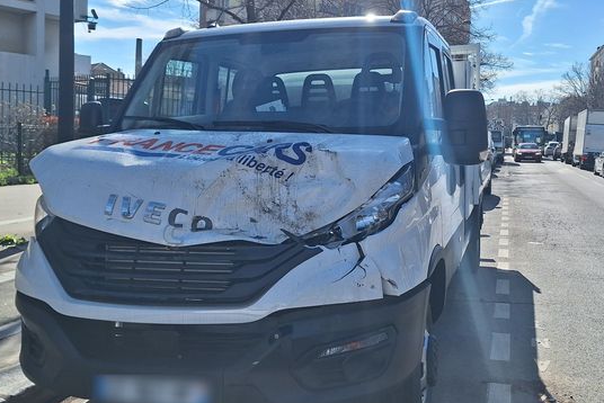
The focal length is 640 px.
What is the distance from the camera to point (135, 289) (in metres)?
2.90

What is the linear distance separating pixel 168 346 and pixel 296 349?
0.58 meters

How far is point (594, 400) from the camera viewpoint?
4.21 metres

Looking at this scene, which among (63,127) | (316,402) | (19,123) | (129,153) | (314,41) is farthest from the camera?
(19,123)

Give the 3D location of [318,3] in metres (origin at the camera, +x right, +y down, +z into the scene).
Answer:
(0.42, -5.15, 16.75)

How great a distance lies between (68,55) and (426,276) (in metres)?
5.83

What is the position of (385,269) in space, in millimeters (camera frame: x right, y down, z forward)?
(378, 307, 2890)

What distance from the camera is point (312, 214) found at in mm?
2899

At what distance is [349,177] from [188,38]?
2326 mm

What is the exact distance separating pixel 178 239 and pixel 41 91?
73.9 ft

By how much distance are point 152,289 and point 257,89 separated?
5.90 ft

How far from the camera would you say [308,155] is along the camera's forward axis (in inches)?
123

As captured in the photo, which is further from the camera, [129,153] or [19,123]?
[19,123]

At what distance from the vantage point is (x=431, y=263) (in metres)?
3.47

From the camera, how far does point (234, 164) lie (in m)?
3.08

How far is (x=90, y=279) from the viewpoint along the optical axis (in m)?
2.98

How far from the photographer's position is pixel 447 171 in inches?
175

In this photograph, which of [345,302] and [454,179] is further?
[454,179]

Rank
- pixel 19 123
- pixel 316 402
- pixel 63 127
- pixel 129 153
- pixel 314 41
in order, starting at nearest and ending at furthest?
pixel 316 402, pixel 129 153, pixel 314 41, pixel 63 127, pixel 19 123

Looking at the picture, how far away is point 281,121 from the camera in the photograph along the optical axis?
3.88m

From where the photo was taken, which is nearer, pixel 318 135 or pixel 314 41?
pixel 318 135

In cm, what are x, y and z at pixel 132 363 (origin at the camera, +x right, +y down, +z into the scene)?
(-76, 72, 286)

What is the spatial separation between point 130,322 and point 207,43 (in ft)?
8.09
